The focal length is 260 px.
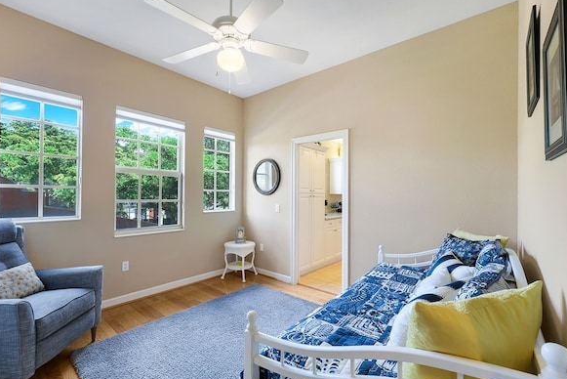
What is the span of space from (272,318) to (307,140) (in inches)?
87.2

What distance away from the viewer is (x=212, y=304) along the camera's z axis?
2.90 metres

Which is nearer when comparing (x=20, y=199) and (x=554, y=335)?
(x=554, y=335)

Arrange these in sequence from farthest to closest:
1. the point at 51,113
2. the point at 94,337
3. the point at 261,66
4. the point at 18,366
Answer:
the point at 261,66 > the point at 51,113 > the point at 94,337 > the point at 18,366

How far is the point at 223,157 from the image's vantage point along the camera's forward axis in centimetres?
414

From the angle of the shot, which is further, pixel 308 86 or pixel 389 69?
pixel 308 86

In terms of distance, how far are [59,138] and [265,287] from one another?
9.34 feet

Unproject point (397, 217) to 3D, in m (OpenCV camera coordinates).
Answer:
(1.19, 0.30, 2.76)

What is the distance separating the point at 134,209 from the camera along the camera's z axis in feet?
10.2

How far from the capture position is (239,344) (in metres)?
2.16

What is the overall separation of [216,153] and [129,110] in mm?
1320

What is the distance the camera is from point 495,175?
2.27 metres

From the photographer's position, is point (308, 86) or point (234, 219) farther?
point (234, 219)

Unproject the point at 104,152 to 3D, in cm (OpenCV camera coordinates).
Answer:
(-193, -39, 278)

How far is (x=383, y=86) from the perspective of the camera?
2.89 meters

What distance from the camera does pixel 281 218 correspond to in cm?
382

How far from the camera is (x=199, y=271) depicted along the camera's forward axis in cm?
366

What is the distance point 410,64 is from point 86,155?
3.45m

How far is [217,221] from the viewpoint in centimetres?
391

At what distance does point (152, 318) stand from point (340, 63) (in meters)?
3.51

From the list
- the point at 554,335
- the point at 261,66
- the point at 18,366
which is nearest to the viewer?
the point at 554,335

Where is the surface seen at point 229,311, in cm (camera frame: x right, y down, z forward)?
(-58, 130, 275)

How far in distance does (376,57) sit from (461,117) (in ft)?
3.68
